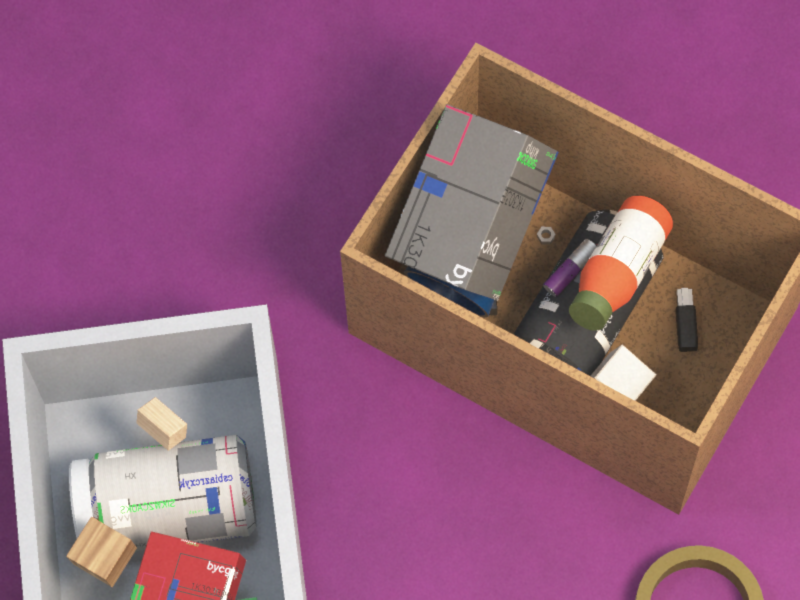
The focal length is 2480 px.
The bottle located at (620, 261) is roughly 0.04 metres across.
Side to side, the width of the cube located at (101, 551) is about 0.04 metres.
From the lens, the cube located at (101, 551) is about 1.82 metres away.
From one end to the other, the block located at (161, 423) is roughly 0.04 metres.
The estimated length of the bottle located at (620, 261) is 0.12 metres.
